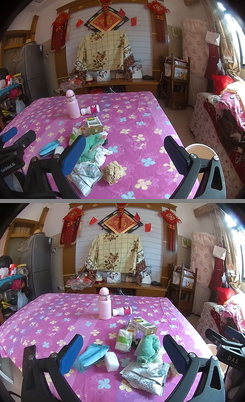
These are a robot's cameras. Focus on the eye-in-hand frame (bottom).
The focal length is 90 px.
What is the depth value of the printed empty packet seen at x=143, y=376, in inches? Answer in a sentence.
From the viewpoint of this photo, the printed empty packet seen at x=143, y=376 is 8 inches away.
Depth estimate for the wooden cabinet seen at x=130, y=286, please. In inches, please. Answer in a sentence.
From the viewpoint of this photo, the wooden cabinet seen at x=130, y=286 is 60 inches away.
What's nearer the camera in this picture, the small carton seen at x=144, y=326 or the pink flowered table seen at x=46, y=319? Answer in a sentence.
For the small carton seen at x=144, y=326 versus the pink flowered table seen at x=46, y=319, closer to the camera is the small carton.
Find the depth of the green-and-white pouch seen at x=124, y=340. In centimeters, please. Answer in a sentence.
In this image, the depth of the green-and-white pouch seen at x=124, y=340 is roughly 31 centimeters.
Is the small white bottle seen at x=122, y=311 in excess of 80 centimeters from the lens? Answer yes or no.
no
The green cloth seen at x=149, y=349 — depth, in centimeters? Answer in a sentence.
The z-distance from the camera to the green cloth seen at x=149, y=349 is 24 centimeters.
